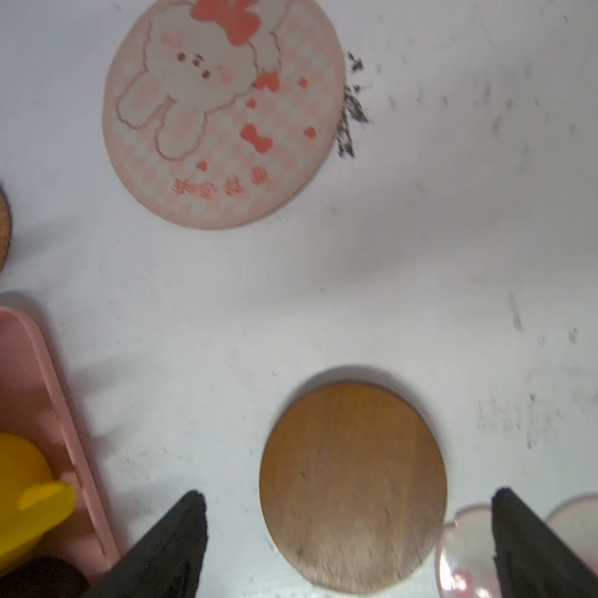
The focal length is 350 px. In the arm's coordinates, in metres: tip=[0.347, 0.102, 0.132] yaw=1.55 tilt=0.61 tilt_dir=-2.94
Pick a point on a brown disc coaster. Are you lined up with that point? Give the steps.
Brown disc coaster: at (354, 486)
Spot straight below the gripper: (375, 424)
Offset right in the picture ≈ -0.012 m
Offset up in the picture ≈ -0.033 m
Picture right, in the arm's axes = (cos(yaw), sin(yaw)) = (cos(1.55), sin(1.55)) = (0.021, 1.000)
Picture up, in the arm's axes = (-sin(yaw), cos(yaw)) = (-1.000, 0.021)
Move = offset right × picture right + offset up × picture up = -0.012 × (0.021, 1.000) + (-0.033) × (-1.000, 0.021) = (0.033, -0.013) m
Target = tip + move = (0.347, 0.102) + (0.033, -0.013) = (0.380, 0.089) m
Length of the move = √(0.033² + (-0.013)²) = 0.035 m
Lined up (within 0.02 m)? 0.035 ≥ 0.02, so no
